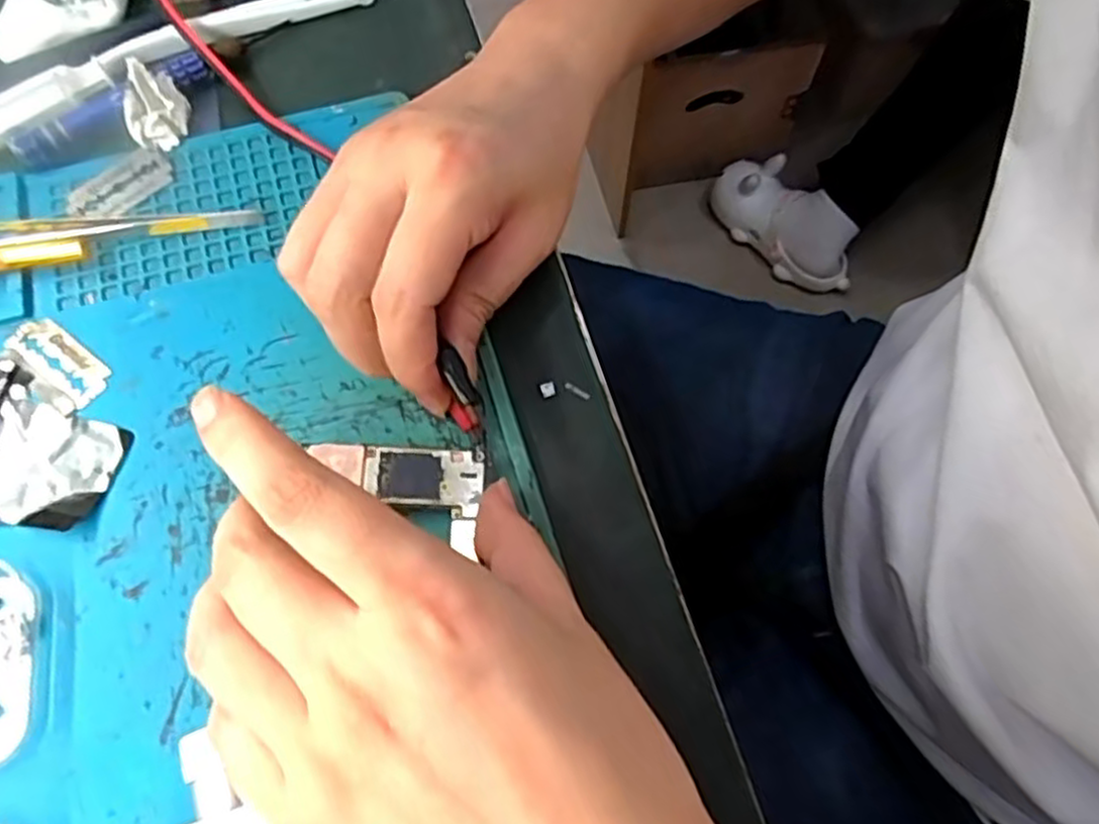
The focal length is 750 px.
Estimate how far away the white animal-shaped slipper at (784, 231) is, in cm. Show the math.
Opposite edges: (722, 172), (848, 286)
Physical span across the view ~ 26.7 cm
Span in the image = sqrt((848 - 722)**2 + (286 - 172)**2) = 170 px
Depth = focal length * physical span / span in the image = 750 * 26.7 / 170 = 117.8 cm
